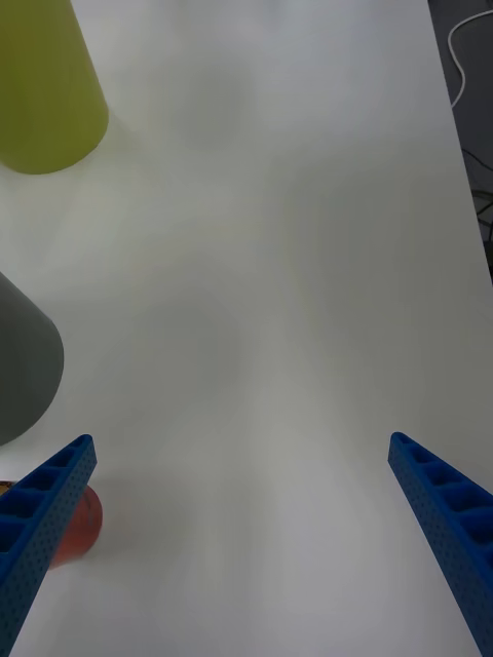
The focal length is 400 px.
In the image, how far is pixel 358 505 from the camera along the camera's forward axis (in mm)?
343

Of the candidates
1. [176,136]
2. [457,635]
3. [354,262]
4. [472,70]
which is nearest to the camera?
[457,635]

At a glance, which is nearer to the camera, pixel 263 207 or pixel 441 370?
pixel 441 370

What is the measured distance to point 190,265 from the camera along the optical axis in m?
0.439

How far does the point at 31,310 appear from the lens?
1.194ft

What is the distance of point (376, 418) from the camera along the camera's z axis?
367 millimetres

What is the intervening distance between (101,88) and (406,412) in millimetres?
526

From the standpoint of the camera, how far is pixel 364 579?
323 millimetres

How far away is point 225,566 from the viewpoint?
33.4 centimetres

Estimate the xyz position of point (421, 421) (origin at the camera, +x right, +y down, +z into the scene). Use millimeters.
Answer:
(159, 82, 363)

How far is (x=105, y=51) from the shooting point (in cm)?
57.6

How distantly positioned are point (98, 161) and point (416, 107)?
0.398m

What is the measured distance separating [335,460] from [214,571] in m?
0.138

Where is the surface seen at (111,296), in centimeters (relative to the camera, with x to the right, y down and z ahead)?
(-14.4, -3.7, 43.5)

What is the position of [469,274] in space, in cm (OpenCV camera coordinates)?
(22.8, -5.7, 40.7)

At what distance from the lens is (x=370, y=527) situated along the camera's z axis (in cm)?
33.6

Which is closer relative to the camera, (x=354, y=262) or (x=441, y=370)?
(x=441, y=370)

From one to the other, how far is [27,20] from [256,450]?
434 millimetres

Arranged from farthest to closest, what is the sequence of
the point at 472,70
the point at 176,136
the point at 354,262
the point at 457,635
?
the point at 472,70 > the point at 176,136 > the point at 354,262 > the point at 457,635

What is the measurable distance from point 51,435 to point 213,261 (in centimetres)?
23.9

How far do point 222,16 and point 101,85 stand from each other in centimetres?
20.3

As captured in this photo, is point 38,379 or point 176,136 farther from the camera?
point 176,136

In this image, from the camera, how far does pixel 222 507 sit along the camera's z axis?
351mm
